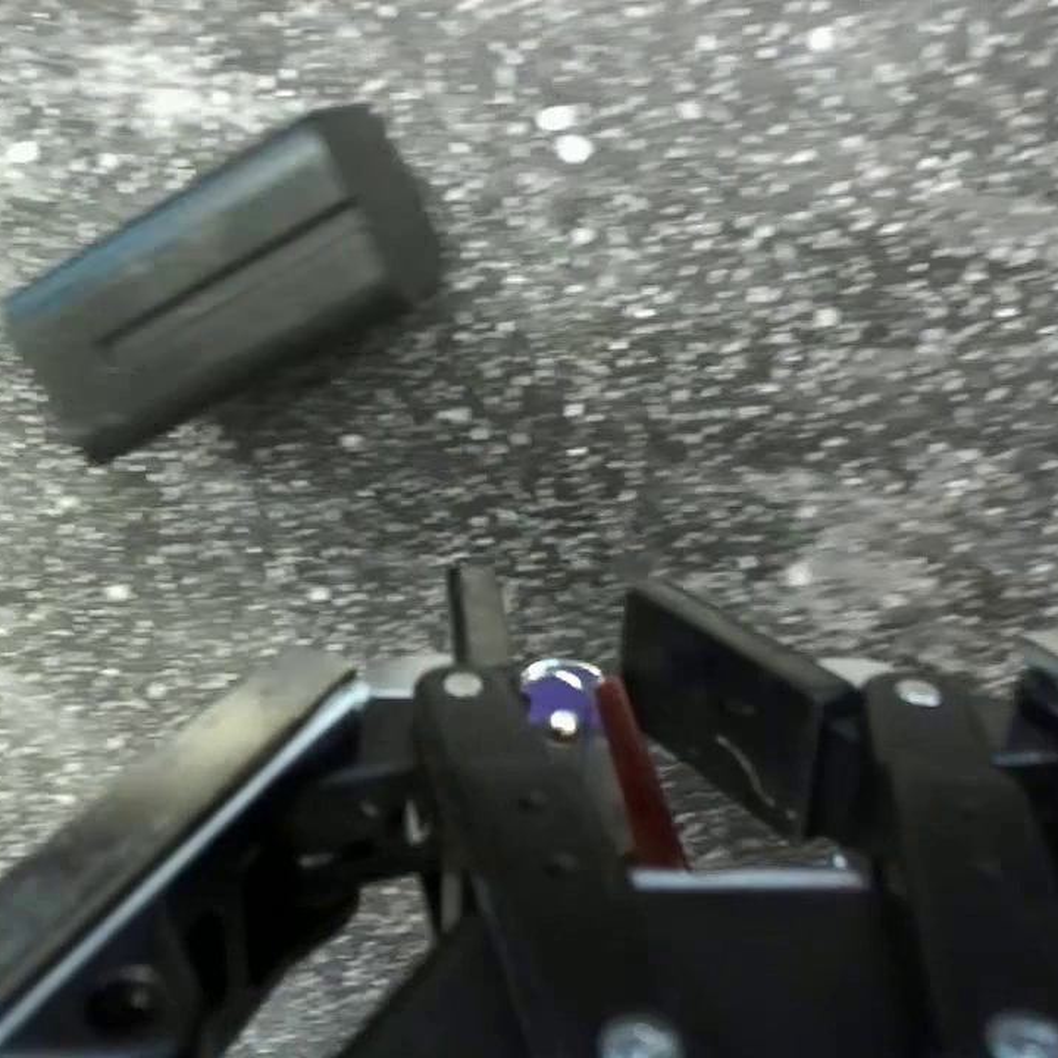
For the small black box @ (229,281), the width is 4 centimeters.
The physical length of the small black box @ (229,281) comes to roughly 9 centimeters.
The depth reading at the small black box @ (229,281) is 21 centimeters.
